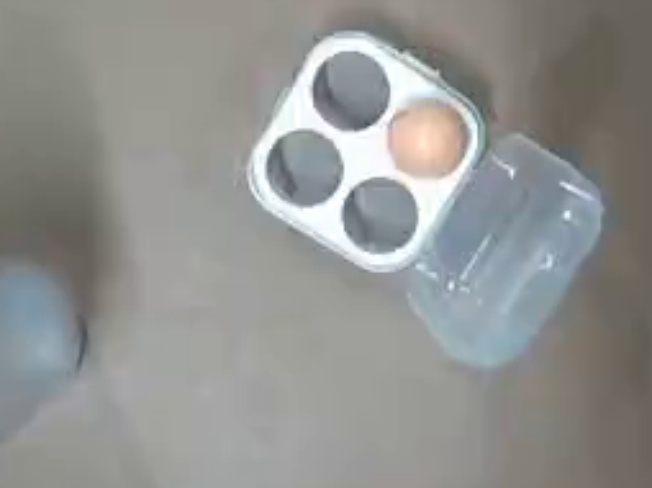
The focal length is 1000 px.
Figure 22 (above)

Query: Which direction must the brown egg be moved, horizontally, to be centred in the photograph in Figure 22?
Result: Left
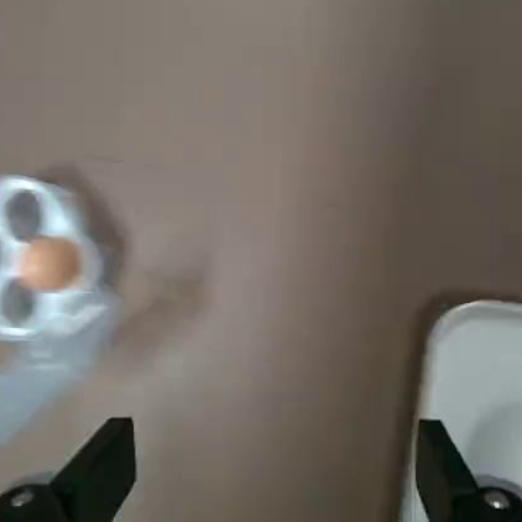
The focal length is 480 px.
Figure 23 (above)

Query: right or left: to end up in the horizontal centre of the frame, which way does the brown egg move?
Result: Right
